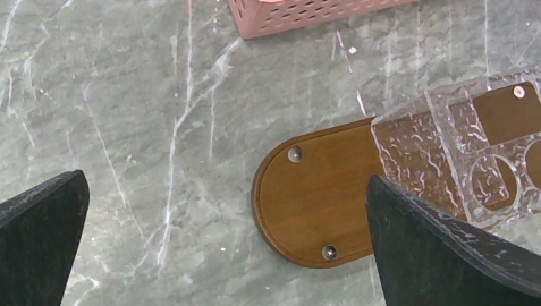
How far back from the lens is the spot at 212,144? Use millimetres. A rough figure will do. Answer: Looking through the camera, the spot at 212,144 is about 388 millimeters away.
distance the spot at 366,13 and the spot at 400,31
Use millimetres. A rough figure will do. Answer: The spot at 366,13 and the spot at 400,31 are 37 millimeters apart.
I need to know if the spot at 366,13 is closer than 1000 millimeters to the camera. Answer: Yes
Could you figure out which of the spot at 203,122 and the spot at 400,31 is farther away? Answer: Looking at the spot at 203,122 and the spot at 400,31, the one further back is the spot at 400,31.
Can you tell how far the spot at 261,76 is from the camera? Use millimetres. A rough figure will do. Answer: The estimated depth of the spot at 261,76 from the camera is 411 millimeters.
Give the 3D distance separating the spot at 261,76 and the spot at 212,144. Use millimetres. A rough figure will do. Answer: The distance of the spot at 261,76 from the spot at 212,144 is about 73 millimeters.
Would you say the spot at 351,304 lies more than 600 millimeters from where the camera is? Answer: No
